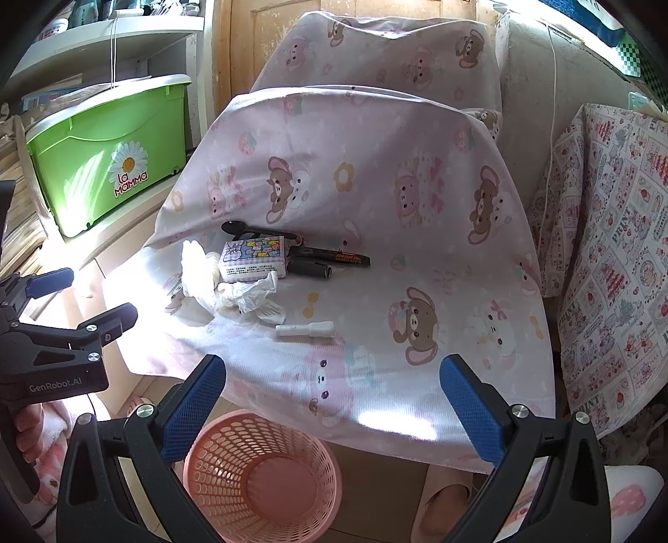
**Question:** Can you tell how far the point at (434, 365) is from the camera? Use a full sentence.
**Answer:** The picture puts the point at (434, 365) at a depth of 20.6 centimetres.

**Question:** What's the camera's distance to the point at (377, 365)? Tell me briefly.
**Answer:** The point at (377, 365) sits 20.7 centimetres from the camera.

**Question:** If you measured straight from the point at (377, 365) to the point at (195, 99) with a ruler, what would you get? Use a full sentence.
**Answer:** The estimated distance from the point at (195, 99) to the point at (377, 365) is 79.1 centimetres.

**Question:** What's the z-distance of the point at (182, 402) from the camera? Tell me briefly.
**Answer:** The camera depth at the point at (182, 402) is 7.0 centimetres.

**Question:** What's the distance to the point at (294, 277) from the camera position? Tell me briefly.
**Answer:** The point at (294, 277) is at a depth of 29.2 centimetres.

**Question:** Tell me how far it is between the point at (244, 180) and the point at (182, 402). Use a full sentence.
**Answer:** The segment joining the point at (244, 180) and the point at (182, 402) has a length of 30.7 centimetres.

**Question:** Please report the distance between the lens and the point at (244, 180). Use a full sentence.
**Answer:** The z-distance from the camera to the point at (244, 180) is 31.1 centimetres.

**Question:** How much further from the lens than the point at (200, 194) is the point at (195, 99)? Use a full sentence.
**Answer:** The front-to-back separation from the point at (200, 194) back to the point at (195, 99) is 18.6 centimetres.

